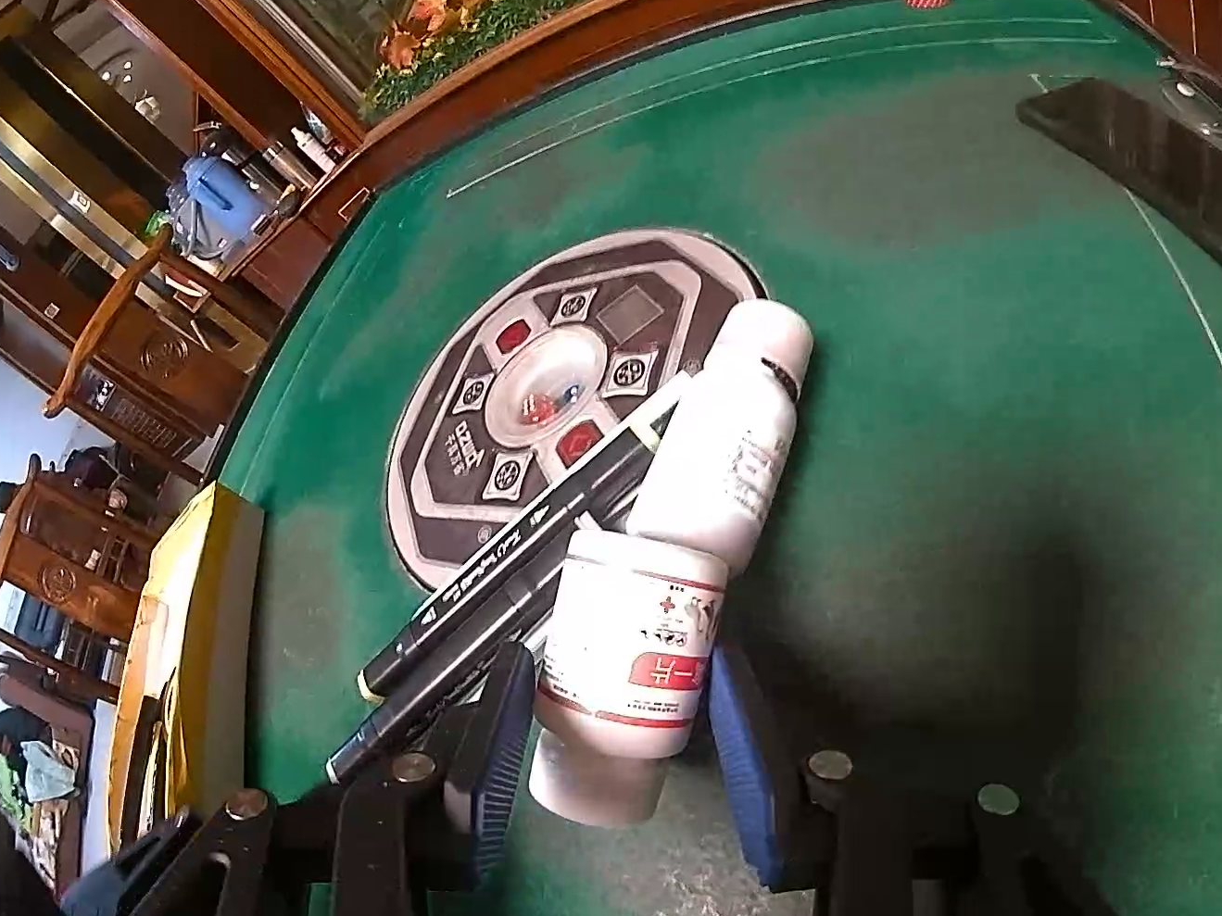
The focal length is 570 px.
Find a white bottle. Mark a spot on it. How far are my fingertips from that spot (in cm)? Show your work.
Where the fingertips would meet: at (625, 664), depth ≈ 12.9 cm
White bottle: at (708, 488), depth ≈ 14.5 cm
Ahead = object depth − fingertip depth = 14.5 − 12.9 = 1.6 cm
Right of the fingertips ≈ 2.1 cm
Down from the fingertips ≈ -4.1 cm
Straight-line distance = √(ahead² + right² + down²) = √(1.6² + 2.1² + (-4.1)²) = 4.9 cm
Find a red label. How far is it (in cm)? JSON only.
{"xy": [667, 671], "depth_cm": 10.5}
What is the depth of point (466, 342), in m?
0.290
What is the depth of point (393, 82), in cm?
101.7
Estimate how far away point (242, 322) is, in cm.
168.7
